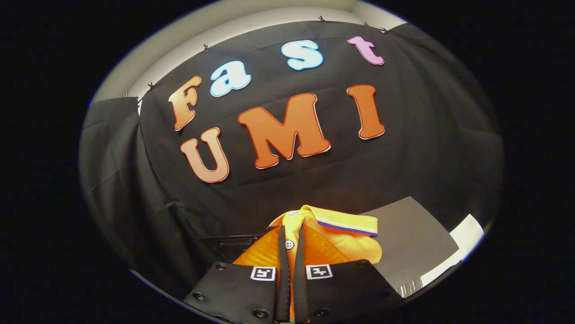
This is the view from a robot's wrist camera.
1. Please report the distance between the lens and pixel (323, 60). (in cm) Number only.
54.2
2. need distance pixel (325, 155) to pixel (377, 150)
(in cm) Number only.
29.3
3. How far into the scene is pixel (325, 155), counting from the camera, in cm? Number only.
68.1
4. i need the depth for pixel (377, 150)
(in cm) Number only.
66.3
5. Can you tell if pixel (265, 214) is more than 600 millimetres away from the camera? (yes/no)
yes
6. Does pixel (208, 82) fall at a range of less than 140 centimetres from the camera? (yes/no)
yes
